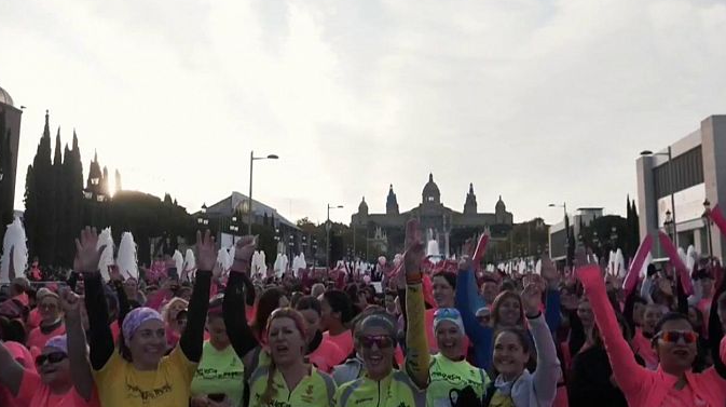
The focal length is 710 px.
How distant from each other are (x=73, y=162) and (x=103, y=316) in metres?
53.4

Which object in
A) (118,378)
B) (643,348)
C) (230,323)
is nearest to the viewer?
(118,378)

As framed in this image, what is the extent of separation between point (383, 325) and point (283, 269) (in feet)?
112

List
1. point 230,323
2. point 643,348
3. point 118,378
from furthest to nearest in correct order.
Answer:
point 643,348 > point 230,323 > point 118,378

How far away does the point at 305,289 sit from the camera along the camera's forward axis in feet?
42.3

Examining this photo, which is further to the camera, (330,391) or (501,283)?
(501,283)

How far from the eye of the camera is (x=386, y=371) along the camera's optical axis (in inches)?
159

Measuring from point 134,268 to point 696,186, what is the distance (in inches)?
1622

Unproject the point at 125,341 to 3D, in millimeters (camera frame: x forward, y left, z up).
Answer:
(4076, 1365, -794)

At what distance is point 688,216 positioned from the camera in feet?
177

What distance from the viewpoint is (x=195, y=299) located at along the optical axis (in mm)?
4278

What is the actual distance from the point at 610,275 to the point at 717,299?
274 centimetres

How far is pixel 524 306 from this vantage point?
164 inches

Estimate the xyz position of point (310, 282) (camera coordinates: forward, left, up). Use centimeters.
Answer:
(1505, 113, -168)

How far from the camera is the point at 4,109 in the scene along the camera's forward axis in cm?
5045

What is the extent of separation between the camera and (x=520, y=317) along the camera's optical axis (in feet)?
18.5

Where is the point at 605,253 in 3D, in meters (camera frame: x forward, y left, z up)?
(66.38, -22.90, -4.68)

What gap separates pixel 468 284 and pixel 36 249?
46674 mm

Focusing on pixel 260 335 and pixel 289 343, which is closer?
pixel 289 343

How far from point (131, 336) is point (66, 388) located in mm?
562

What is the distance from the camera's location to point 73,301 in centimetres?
400

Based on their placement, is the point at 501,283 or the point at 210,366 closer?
the point at 210,366

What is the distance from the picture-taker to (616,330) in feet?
12.9
